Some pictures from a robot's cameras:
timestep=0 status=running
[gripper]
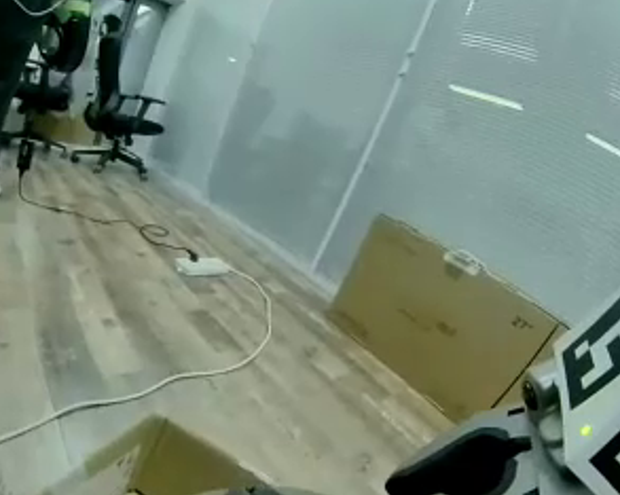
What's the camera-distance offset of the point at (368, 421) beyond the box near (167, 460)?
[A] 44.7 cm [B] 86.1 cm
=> A
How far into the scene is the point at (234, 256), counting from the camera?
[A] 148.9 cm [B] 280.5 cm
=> A
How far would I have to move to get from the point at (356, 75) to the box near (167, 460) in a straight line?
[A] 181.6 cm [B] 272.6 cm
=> A
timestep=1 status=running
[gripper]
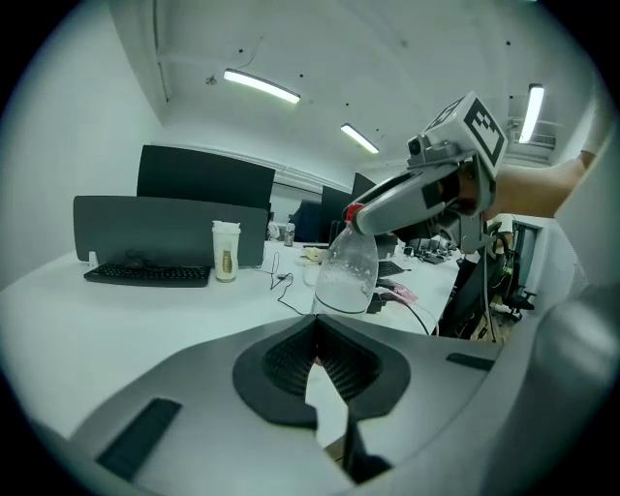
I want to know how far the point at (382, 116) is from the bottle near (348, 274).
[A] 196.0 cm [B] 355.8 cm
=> B
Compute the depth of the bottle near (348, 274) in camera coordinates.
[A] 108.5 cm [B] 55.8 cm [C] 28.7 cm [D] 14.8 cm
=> D
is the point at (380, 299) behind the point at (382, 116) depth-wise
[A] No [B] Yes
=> A
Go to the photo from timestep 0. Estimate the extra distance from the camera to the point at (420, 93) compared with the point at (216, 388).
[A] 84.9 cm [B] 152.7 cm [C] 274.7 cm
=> A
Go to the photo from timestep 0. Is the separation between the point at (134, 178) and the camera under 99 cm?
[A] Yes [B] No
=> B
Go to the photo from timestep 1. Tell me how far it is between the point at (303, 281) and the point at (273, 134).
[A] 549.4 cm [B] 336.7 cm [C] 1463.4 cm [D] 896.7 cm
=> B
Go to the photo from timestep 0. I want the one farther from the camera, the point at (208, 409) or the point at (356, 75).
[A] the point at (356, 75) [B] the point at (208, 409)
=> A
